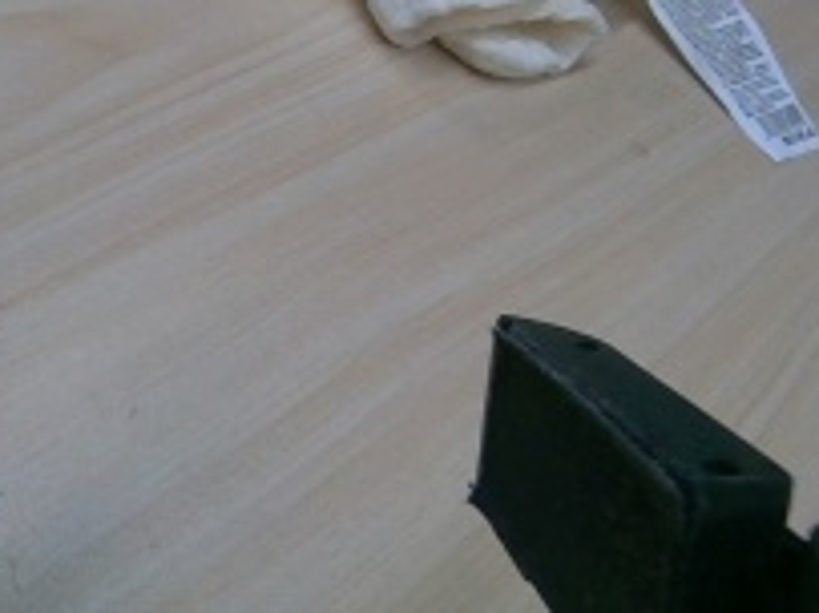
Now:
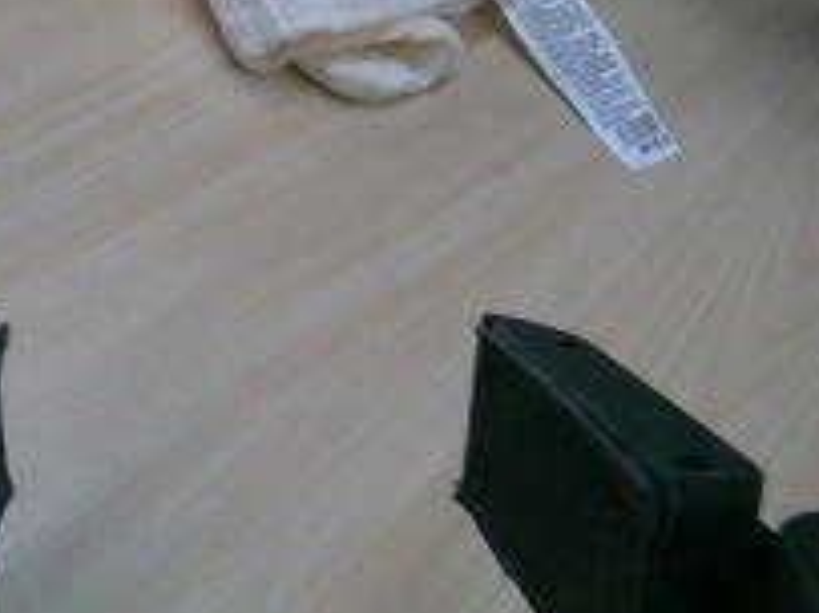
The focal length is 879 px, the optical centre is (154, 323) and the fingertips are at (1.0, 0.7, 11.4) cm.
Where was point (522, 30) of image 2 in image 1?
[664, 17]
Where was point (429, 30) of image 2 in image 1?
[575, 11]
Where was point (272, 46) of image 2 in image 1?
[420, 19]
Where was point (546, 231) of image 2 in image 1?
[685, 214]
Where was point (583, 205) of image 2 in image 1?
[722, 191]
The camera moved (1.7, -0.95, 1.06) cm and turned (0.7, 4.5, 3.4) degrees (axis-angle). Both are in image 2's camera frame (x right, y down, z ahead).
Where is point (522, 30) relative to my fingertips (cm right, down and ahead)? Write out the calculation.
Match in image 1: (664, 17)
Lens distortion: small, but the parallax is too slight for a reliable depth
Estimated depth: about 27.8 cm
Right of the camera = (x - centre x) * depth / focal length = (522 - 154) * 27.8 / 879 = 11.6 cm
Down from the camera = (y - centre y) * depth / focal length = (30 - 323) * 27.8 / 879 = -9.3 cm
From the fingertips = (right, down, depth) - fingertips = (11.6, -9.3, 27.8) - (1.0, 0.7, 11.4) = (10.6, -10.0, 16.4) cm
Between the fingers? no
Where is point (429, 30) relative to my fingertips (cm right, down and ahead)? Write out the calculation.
Match in image 1: (575, 11)
Lens distortion: small
With the camera's turn undone = (575, 11) rotated by (-0.7, -4.5, -3.4) degrees = (474, 11)
Parallax in x = 474 - 429 = 45 px
Pixels from centre = 474 - 154 = 320 px
Depth = (focal length * move right - pixels from centre * move ahead) / parallax = (879 * 1.7 - 320 * 1.06) / 45 = (1494.3 - 339.2) / 45 = 1155.1 / 45 = 25.7 cm
Right of the camera = (x - centre x) * depth / focal length = (429 - 154) * 25.7 / 879 = 8.0 cm
Down from the camera = (y - centre y) * depth / focal length = (30 - 323) * 25.7 / 879 = -8.6 cm
From the fingertips = (right, down, depth) - fingertips = (8.0, -8.6, 25.7) - (1.0, 0.7, 11.4) = (7.0, -9.3, 14.3) cm
Between the fingers? no
